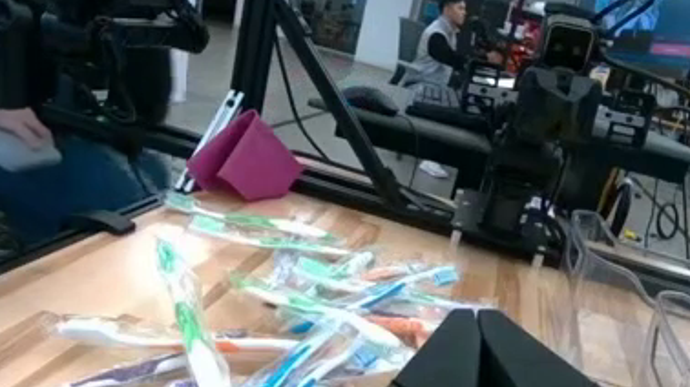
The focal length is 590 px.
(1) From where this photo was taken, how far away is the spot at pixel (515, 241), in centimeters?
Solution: Around 73.8 cm
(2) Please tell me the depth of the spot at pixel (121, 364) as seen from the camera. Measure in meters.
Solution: Around 0.384 m
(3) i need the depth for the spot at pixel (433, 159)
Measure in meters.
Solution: Around 1.137 m
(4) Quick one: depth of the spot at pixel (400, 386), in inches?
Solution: Around 2.9 in
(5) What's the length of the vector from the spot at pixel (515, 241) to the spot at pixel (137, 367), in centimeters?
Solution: Around 50.1 cm
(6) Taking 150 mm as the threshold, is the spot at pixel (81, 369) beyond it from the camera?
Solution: Yes
